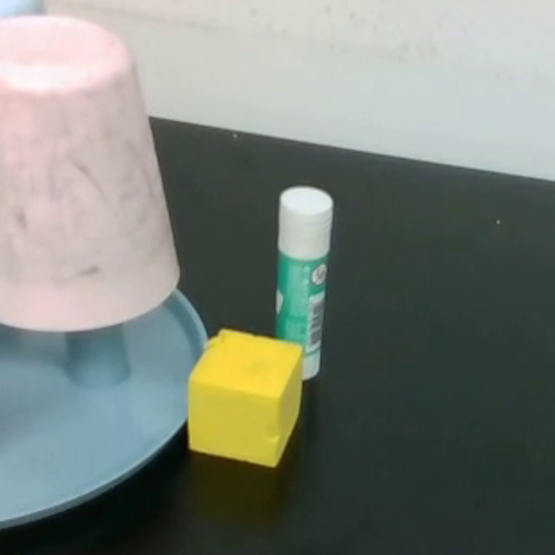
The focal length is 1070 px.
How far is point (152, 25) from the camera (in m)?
0.546
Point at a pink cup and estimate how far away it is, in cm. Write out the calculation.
Location: (59, 210)
Opposite edges: (44, 16), (71, 330)
Apparent span = sqrt((71 - 44)^2 + (330 - 16)^2) = 315 px
Actual span: about 9.3 cm
Depth = focal length * actual span / apparent span = 1070 * 9.3 / 315 = 31.6 cm
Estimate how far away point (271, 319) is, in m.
0.454
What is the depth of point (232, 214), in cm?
50.7
